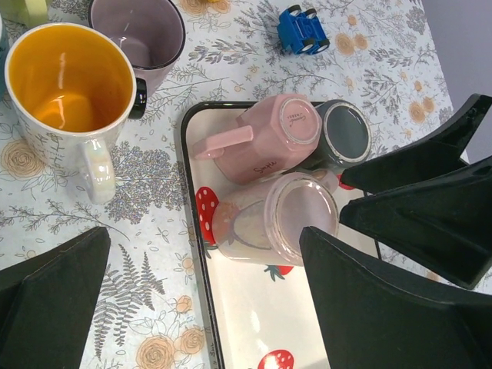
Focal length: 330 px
to line up with the gripper, the strawberry tray near x=260, y=314 should go in the frame to the left.
Vertical direction in the photo, the pink mug to the strawberry tray near x=260, y=314: down.
The sideways direction that takes the gripper toward the pink mug is right.
